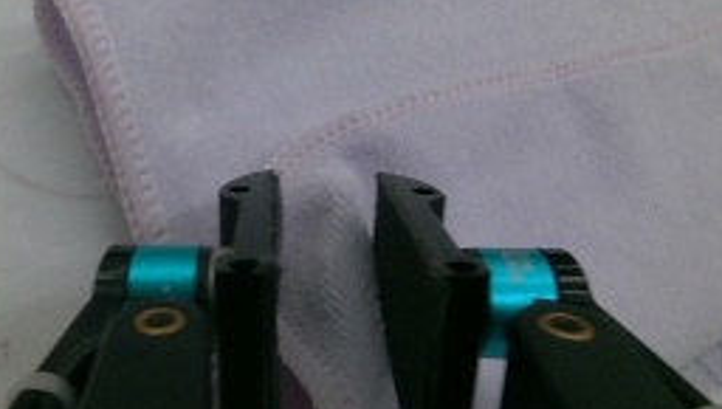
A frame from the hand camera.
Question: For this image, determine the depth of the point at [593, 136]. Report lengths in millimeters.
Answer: 166 mm.

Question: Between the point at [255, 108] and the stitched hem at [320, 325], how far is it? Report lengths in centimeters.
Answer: About 5.0 cm, straight-line.

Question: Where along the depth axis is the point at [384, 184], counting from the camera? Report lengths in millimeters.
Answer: 99 mm from the camera.

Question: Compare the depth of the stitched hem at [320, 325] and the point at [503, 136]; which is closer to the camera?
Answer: That's the stitched hem at [320, 325].

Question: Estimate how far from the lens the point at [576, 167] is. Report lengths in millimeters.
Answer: The depth is 156 mm.

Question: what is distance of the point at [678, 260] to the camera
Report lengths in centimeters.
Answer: 14.9 cm or so.

